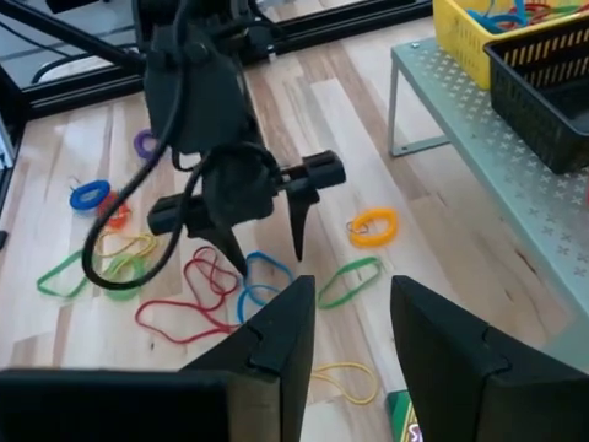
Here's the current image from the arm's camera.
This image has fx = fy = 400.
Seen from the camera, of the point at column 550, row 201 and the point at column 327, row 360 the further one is the point at column 327, row 360.
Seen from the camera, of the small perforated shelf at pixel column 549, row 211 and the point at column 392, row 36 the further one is the point at column 392, row 36.
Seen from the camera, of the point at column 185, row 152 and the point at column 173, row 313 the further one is the point at column 173, row 313.
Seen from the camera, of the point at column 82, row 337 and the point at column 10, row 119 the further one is the point at column 10, row 119.
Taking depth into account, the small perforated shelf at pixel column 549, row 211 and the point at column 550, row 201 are 9 mm apart.
